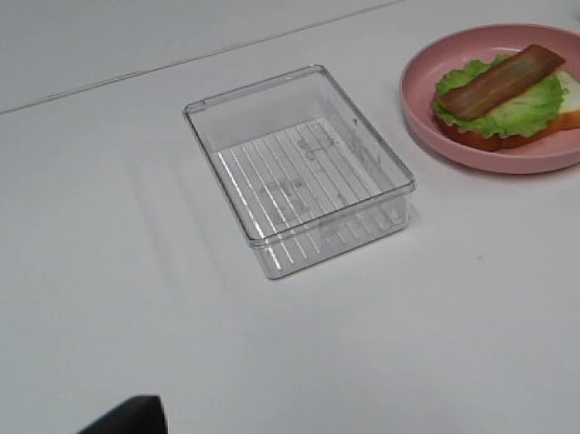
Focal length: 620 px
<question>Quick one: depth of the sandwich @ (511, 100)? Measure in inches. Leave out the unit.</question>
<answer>21.7</answer>
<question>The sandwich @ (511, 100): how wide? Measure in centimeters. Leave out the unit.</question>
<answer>13.8</answer>
